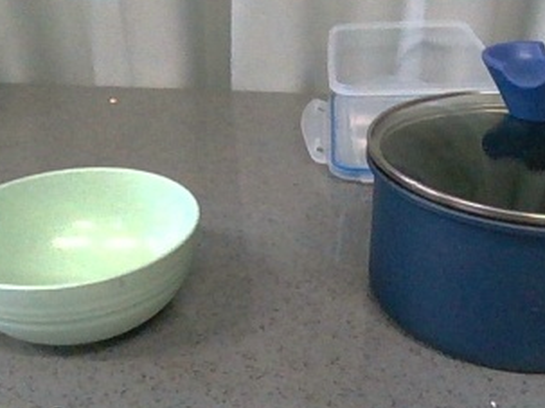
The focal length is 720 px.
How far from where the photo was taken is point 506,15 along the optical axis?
710 millimetres

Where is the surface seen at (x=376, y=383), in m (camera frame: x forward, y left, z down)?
(0.335, -0.050, 0.086)

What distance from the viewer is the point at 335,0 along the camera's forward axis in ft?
2.41

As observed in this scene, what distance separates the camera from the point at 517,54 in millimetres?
360

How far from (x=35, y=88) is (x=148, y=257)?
16.87 inches

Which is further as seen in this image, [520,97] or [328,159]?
[328,159]

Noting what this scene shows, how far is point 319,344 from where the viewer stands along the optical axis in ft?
1.20

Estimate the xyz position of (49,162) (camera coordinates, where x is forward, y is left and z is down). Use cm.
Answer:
(59.7, 18.2, -3.3)

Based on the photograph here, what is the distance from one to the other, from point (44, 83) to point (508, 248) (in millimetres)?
624

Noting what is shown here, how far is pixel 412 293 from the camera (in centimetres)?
35.4

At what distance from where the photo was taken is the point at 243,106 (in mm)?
716

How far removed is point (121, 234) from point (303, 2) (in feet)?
1.24

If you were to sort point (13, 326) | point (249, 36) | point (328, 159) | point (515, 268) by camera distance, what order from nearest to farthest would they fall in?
point (515, 268)
point (13, 326)
point (328, 159)
point (249, 36)

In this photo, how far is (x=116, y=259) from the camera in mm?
427

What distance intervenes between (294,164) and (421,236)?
0.26 metres

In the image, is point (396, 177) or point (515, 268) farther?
point (396, 177)

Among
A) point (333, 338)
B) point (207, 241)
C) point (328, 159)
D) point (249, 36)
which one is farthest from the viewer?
point (249, 36)

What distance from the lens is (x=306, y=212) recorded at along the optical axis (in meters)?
0.51

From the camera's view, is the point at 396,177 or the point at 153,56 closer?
the point at 396,177

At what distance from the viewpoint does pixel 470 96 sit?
0.44m

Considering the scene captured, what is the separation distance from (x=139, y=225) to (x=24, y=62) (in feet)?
1.44

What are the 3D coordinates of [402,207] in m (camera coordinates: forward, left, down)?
(0.344, -0.062, 0.002)

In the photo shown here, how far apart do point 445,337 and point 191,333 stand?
0.430 feet
